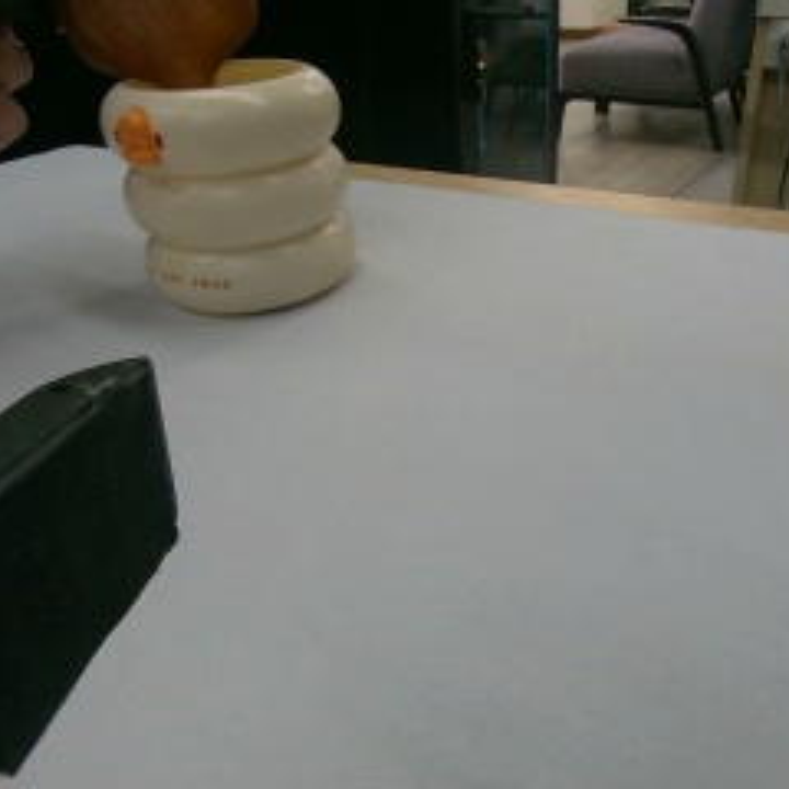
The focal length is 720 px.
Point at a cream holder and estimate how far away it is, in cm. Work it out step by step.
Position in the image: (238, 172)
Edge pixels: (215, 88), (259, 310)
Apparent size = √((259 − 215)² + (310 − 88)²) = 226 px
True size ≈ 9.5 cm
Depth = focal length × true size ÷ apparent size = 720 × 9.5 ÷ 226 = 30.3 cm
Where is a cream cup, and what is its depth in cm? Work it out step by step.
Position in the image: (254, 123)
Edge pixels: (101, 133), (336, 104)
Apparent size = √((336 − 101)² + (133 − 104)²) = 237 px
True size ≈ 9.9 cm
Depth = focal length × true size ÷ apparent size = 720 × 9.9 ÷ 237 = 30.1 cm
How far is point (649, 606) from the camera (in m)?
0.180
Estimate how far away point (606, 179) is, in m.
2.988
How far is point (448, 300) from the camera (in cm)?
34.3
